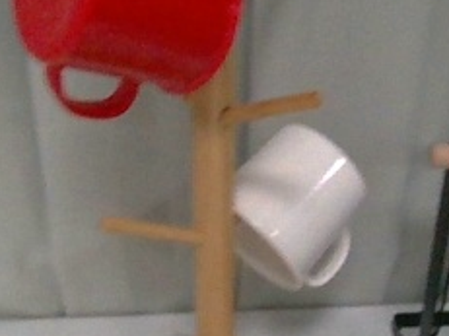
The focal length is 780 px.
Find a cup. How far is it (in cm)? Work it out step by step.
Location: (300, 193)
Edges: (246, 263), (350, 159)
Span in pixels = √((350 − 246)² + (263 − 159)²) = 147 px
True span ≈ 8.4 cm
Depth = focal length × true span / span in pixels = 780 × 8.4 / 147 = 44.6 cm
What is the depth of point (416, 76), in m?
0.457
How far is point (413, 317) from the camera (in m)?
0.556
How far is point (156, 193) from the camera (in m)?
0.485
